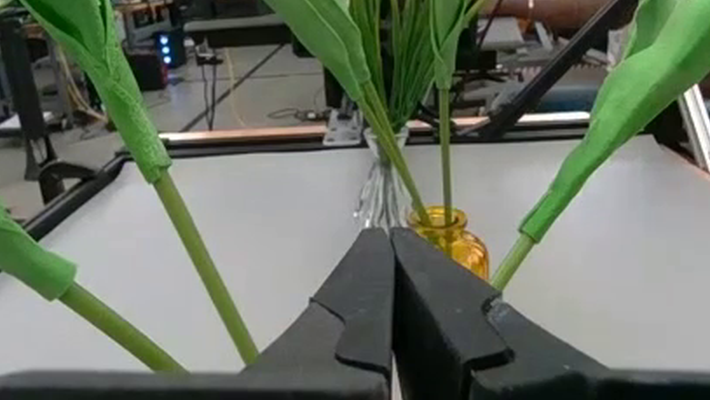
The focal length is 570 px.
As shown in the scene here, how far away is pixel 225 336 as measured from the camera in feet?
1.343

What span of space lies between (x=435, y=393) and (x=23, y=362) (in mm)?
404

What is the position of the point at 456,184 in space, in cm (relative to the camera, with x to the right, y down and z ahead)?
(11.3, -1.8, 64.0)

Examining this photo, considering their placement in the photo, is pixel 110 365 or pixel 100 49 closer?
pixel 100 49

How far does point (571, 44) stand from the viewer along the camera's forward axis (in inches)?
28.29

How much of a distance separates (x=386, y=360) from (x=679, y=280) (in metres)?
0.454

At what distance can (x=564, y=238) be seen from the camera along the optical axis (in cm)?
51.5

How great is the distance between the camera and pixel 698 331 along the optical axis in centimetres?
38.8

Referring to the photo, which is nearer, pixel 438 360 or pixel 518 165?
pixel 438 360

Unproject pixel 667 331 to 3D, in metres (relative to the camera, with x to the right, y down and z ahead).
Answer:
(0.209, 0.087, 0.389)

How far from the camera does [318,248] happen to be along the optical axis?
52.0 cm

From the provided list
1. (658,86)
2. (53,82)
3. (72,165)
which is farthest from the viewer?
(53,82)

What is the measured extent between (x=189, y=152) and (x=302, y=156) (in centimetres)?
17.3

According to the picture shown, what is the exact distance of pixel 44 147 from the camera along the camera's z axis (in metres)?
3.584

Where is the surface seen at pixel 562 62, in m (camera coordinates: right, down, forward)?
(0.266, -0.178, 0.724)

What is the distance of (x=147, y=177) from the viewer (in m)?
0.127

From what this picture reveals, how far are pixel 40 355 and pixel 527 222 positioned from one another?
0.369 m

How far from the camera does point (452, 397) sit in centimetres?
6.9

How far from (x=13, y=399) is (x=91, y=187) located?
716 mm

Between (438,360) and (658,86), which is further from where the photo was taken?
(658,86)

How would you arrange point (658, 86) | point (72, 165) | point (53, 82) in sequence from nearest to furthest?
point (658, 86), point (72, 165), point (53, 82)

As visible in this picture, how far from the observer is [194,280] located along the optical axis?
48.1cm

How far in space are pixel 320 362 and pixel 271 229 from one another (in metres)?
0.504
